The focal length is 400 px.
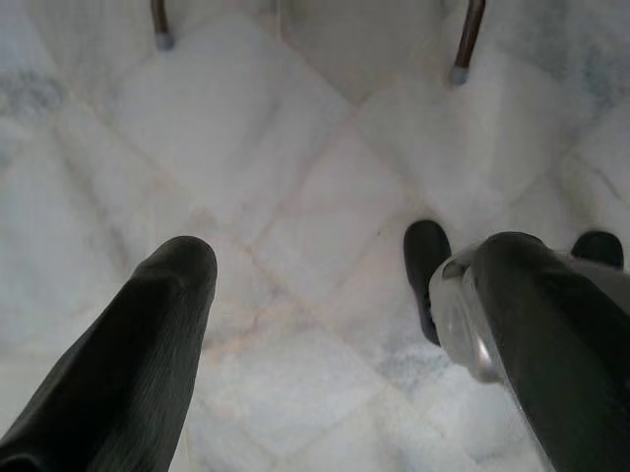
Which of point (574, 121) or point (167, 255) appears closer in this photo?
point (167, 255)

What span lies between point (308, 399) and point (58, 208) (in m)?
0.512

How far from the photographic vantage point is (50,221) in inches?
25.69

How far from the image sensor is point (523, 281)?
0.082 metres

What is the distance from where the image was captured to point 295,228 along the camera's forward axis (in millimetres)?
616

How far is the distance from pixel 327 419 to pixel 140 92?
1.948 feet

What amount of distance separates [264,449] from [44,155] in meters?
0.596

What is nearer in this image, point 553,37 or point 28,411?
point 28,411

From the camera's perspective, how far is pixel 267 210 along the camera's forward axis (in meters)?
0.619

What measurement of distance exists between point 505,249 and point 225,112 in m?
0.590

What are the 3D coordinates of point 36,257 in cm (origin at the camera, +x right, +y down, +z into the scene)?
(-47.0, 3.5, 65.9)

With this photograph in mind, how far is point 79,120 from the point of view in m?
0.636

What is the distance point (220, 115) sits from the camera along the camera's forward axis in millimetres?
618

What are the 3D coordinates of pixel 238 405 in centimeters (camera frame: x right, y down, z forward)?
(-12.7, 27.2, 63.6)

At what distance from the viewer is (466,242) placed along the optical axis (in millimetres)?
593

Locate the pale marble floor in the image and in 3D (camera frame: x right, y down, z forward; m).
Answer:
(296, 197), at (-0.033, -0.060, 0.614)

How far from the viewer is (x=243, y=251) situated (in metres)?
0.625

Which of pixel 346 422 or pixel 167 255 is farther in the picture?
pixel 346 422
